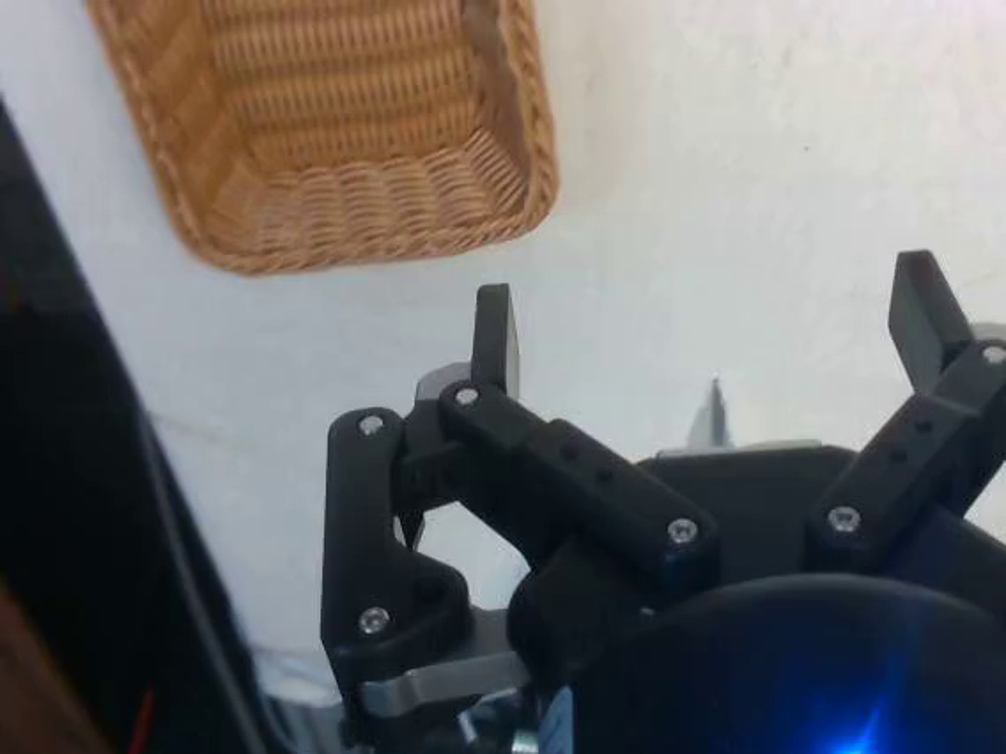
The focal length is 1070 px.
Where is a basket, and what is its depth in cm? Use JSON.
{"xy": [321, 133], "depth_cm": 56.0}
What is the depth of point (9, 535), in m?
1.664
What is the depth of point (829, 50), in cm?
54.6
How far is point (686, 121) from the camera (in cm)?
57.2
